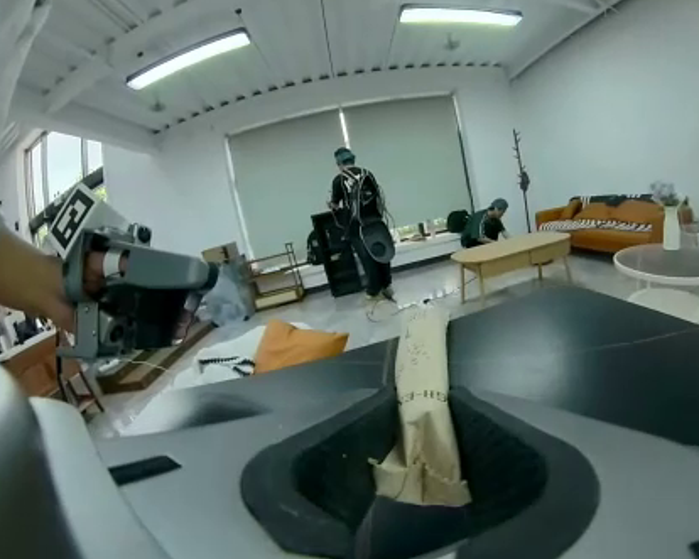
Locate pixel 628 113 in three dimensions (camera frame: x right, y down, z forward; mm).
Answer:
(2823, -1789, 1309)

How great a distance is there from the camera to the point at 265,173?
376.4cm

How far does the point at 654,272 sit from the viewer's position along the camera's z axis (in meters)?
0.74

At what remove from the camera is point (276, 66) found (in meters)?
2.64

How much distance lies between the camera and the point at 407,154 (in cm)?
363.1

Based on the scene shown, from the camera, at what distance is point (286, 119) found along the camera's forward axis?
351.8 cm

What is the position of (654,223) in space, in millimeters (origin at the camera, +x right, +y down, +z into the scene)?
(2478, -443, 1118)

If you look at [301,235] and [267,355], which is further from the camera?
[301,235]

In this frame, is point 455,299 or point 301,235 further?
point 301,235

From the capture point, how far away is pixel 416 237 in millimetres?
3984

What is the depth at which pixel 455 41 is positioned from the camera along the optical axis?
74.50 inches

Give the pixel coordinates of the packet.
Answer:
(421, 412)

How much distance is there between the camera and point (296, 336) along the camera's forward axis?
4.415ft

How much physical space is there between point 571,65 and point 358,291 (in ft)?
13.63

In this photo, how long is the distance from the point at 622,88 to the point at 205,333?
5.76 meters

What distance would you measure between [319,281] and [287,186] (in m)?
1.51

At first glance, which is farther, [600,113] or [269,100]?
[269,100]

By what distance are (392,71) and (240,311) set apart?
4.06 metres
